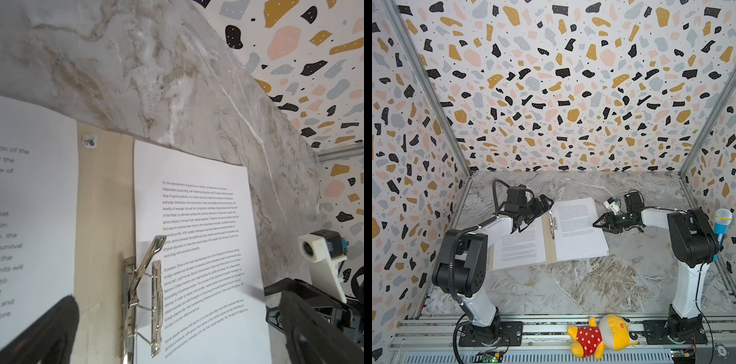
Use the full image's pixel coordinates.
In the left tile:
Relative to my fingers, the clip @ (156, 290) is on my left.
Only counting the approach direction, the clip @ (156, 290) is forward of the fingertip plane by 2.3 inches.
